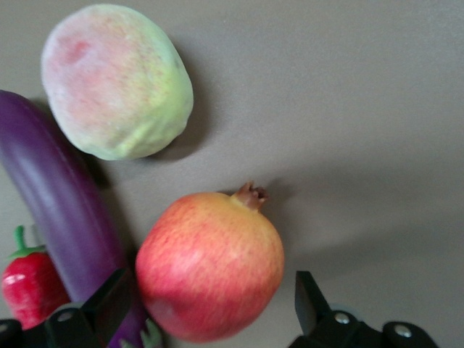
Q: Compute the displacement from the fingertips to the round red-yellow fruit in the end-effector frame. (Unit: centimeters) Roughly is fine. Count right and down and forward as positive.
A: [0, -2, -3]
